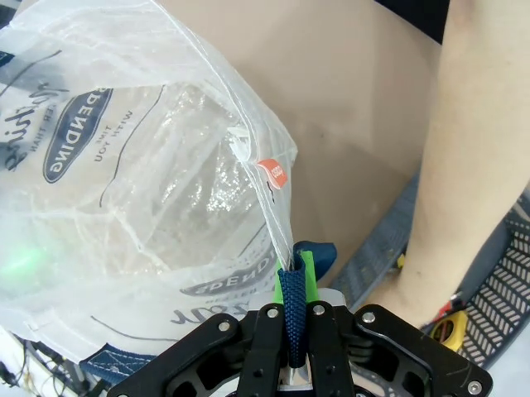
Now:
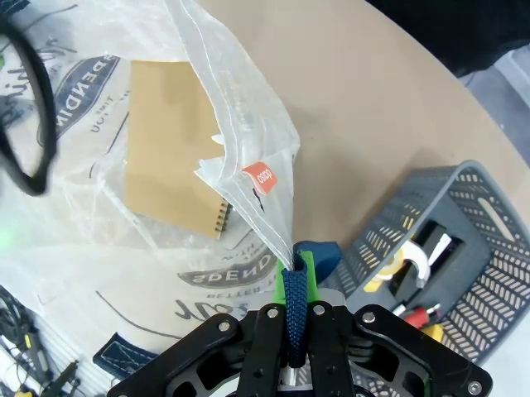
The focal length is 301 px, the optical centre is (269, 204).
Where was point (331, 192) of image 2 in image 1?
[335, 198]
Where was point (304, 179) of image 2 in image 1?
[307, 186]
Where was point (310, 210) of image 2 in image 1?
[315, 217]
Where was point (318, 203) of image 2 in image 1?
[322, 210]
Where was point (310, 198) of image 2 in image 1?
[314, 205]
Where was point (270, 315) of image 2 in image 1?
on the gripper
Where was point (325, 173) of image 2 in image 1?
[328, 179]
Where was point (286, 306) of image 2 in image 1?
on the gripper
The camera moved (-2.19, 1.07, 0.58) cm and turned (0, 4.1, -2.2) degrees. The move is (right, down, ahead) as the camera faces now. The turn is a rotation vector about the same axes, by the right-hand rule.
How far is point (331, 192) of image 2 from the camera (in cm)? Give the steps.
In image 1: (335, 198)
Lens distortion: small
Corrected for the turn = (335, 198) rotated by (0, -4.1, 2.2) degrees = (313, 200)
Disparity in x = 313 − 331 = -18 px
Pixels from centre = 313 − 269 = 44 px
Depth = (focal length × move right − pixels from centre × move ahead) / disparity = (301 × (-2.19) − 44 × 0.58) / (-18) = (-659.19 − 25.52) / (-18) = -684.71 / (-18) = 38.0 cm
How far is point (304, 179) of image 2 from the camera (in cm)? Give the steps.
In image 1: (307, 186)
Lens distortion: small
Corrected for the turn = (307, 186) rotated by (0, -4.1, 2.2) degrees = (286, 187)
Disparity in x = 286 − 304 = -18 px
Pixels from centre = 286 − 269 = 17 px
Depth = (focal length × move right − pixels from centre × move ahead) / disparity = (301 × (-2.19) − 17 × 0.58) / (-18) = (-659.19 − 9.86) / (-18) = -669.05 / (-18) = 37.2 cm
